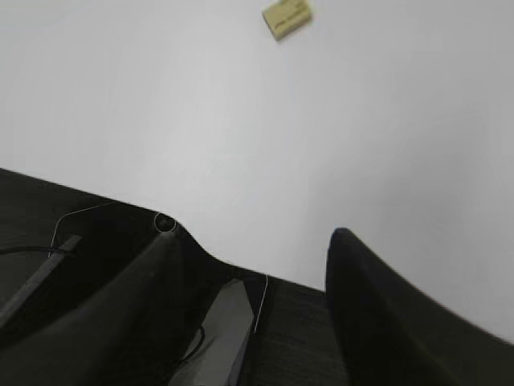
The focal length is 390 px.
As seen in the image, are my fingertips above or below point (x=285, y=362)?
Above.
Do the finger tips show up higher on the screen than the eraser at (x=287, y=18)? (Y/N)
N.
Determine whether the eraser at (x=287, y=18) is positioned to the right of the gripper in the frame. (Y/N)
Y
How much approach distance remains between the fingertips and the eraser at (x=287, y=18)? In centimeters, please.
20.9 cm.
